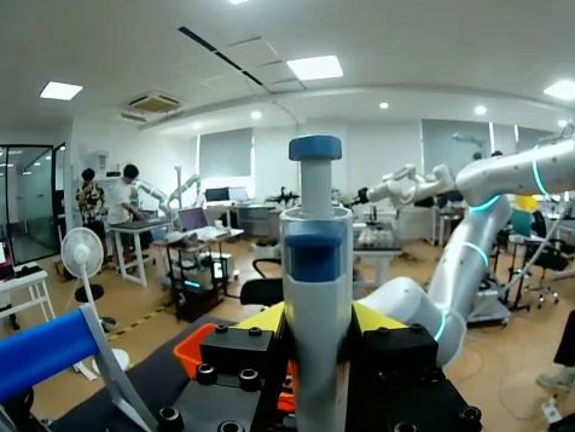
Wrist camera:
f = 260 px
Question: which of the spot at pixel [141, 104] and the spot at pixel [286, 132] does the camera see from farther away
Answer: It would be the spot at pixel [286, 132].

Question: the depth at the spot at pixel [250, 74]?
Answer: It's about 2.94 m away.

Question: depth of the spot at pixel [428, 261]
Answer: It's roughly 3.40 m from the lens.

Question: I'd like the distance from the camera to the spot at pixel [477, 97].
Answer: Close to 2.79 m.

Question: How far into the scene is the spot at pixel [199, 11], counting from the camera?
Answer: Approximately 1.50 m.

